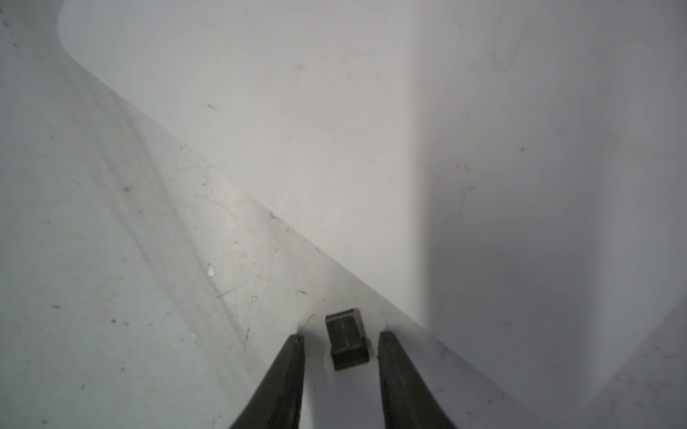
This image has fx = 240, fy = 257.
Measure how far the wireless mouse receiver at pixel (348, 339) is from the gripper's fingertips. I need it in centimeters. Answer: 0.4 centimeters in a straight line.
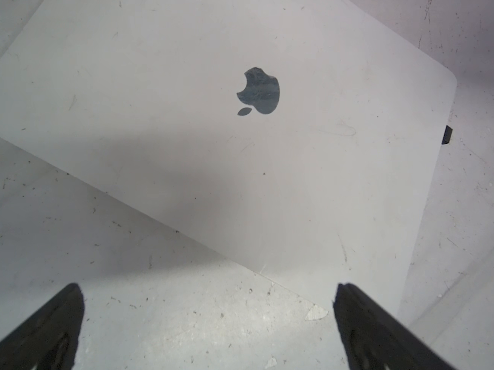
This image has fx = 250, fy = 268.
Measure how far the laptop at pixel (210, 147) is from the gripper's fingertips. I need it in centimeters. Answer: 9.3 centimeters in a straight line.
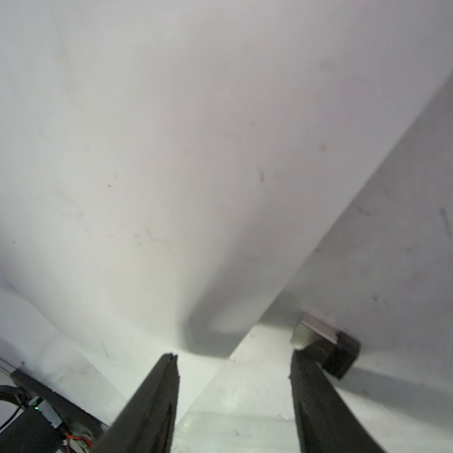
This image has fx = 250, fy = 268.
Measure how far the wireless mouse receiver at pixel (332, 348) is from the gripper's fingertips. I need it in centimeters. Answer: 3.6 centimeters in a straight line.
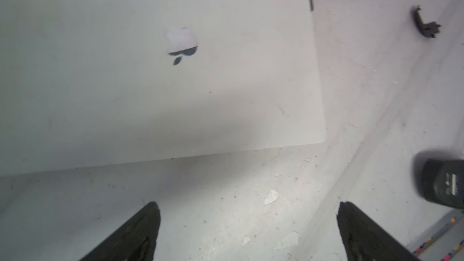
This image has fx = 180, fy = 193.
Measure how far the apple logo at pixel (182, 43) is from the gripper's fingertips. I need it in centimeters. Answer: 15.9 centimeters in a straight line.
